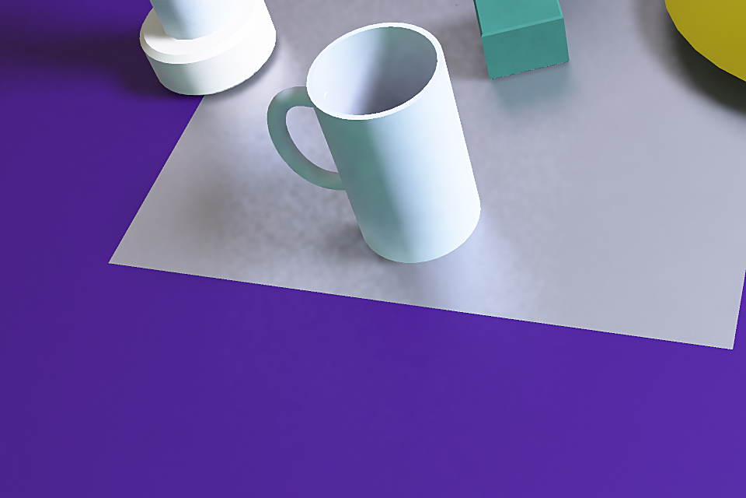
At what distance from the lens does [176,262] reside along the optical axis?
617 millimetres

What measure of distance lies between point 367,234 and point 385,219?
2.8cm

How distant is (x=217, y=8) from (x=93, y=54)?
131mm

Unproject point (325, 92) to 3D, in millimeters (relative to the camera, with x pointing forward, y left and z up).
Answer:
(539, 23, 78)

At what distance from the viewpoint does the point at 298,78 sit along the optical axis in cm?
69.4

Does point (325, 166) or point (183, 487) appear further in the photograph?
point (325, 166)

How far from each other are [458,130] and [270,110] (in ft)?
0.318

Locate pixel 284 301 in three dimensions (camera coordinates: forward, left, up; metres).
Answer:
(0.581, 0.047, -0.028)

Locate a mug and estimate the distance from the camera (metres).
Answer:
(392, 149), 0.510 metres

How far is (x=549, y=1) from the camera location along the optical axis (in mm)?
628

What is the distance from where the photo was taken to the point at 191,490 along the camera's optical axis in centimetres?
52.0

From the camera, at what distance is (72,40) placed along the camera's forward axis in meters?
0.782

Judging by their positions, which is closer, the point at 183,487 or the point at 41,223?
the point at 183,487

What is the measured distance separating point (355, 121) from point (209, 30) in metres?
0.225

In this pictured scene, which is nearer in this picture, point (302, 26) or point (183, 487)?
point (183, 487)

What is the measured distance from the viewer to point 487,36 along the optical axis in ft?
2.047

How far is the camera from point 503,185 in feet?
1.951

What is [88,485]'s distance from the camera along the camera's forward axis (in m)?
0.536
